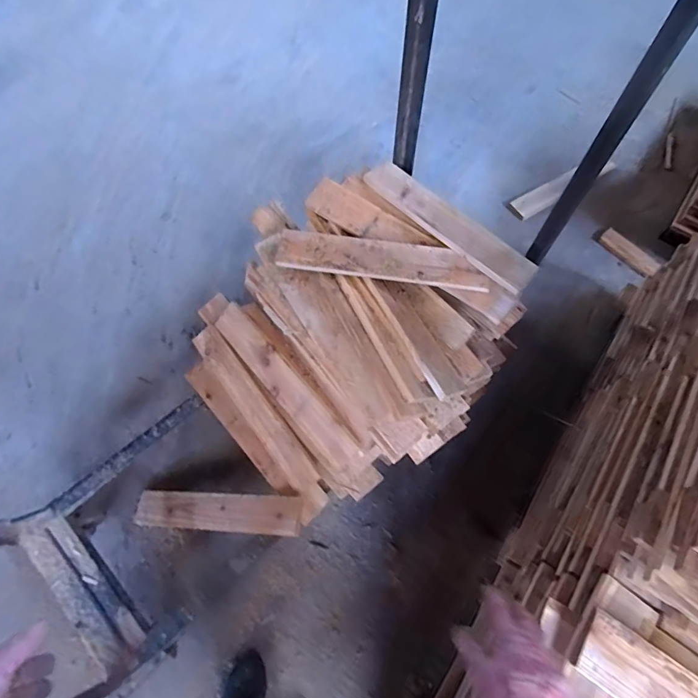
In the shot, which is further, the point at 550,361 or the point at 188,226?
the point at 188,226

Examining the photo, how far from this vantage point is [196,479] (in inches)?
50.37

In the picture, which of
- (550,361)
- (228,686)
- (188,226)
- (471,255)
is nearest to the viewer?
(471,255)

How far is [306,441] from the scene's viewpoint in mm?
1086

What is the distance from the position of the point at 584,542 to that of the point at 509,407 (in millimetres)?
745

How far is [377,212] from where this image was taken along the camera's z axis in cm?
102.1

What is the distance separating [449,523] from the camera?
1.367 m

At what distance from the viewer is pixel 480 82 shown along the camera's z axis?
1909mm

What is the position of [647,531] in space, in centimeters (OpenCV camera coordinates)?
(42.9, 26.2, 60.6)

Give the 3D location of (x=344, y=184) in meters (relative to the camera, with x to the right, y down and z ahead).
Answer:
(-0.008, -0.373, 1.028)

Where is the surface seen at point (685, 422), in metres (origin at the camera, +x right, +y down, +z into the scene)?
(0.551, 0.121, 0.689)

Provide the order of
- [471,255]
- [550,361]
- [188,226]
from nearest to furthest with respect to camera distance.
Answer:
1. [471,255]
2. [550,361]
3. [188,226]

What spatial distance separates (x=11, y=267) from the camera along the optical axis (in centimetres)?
160.3

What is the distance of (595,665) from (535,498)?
0.529 metres

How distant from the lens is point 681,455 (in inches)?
25.26

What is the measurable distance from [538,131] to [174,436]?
70.90 inches

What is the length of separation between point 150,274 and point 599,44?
2160mm

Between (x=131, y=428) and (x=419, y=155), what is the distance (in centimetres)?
129.1

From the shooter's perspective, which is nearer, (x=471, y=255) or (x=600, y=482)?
(x=600, y=482)

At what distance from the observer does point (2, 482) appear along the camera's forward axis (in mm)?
1331

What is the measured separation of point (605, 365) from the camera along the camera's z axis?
1.181m

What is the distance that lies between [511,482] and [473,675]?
93.4 centimetres

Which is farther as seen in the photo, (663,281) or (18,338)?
(18,338)
